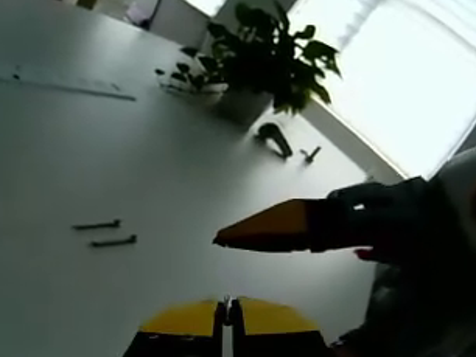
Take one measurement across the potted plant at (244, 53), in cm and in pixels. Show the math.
Real span ≈ 36.7 cm
Edge pixels: (207, 28), (309, 98)
Span in the image = sqrt((309 - 207)^2 + (98 - 28)^2) = 124 px
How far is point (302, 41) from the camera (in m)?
0.893
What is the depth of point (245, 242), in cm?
16.4
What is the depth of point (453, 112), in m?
2.023
